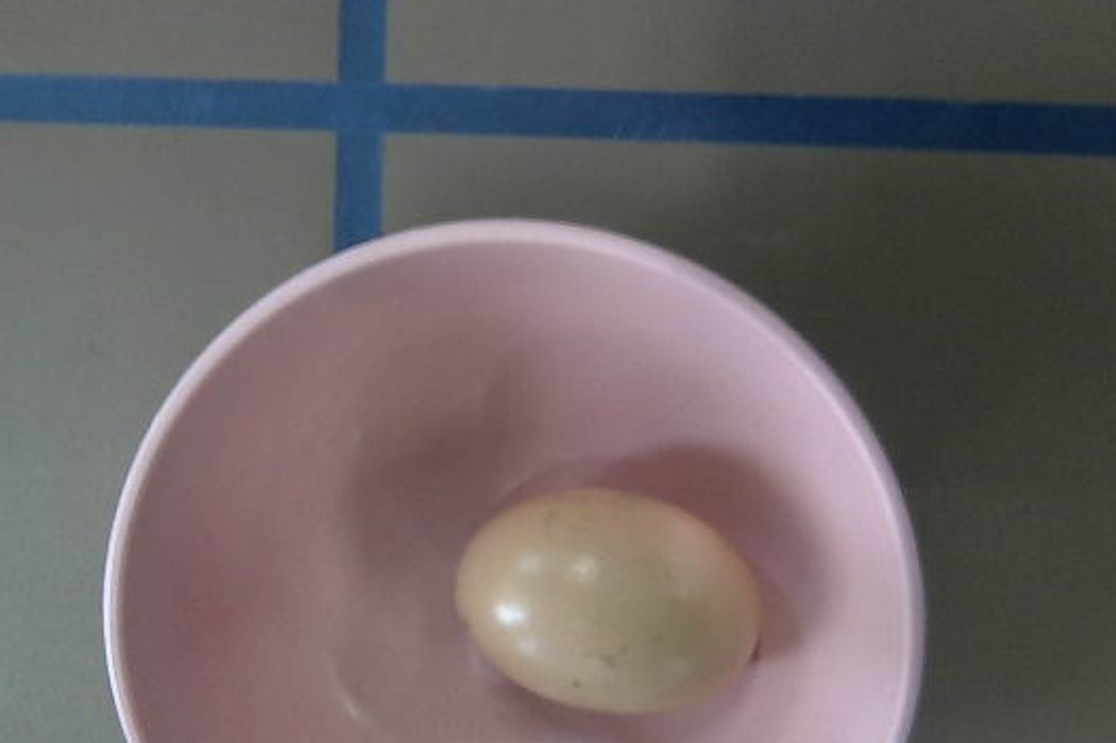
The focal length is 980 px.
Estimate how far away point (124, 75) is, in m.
0.21
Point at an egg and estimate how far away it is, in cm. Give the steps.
Location: (607, 599)
Edge pixels: (457, 600), (758, 600)
Apparent span = 758 - 457 = 301 px
Real span: about 5.8 cm
Depth = focal length * real span / apparent span = 980 * 5.8 / 301 = 18.9 cm
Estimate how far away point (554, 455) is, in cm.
20.9
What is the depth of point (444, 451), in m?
0.21
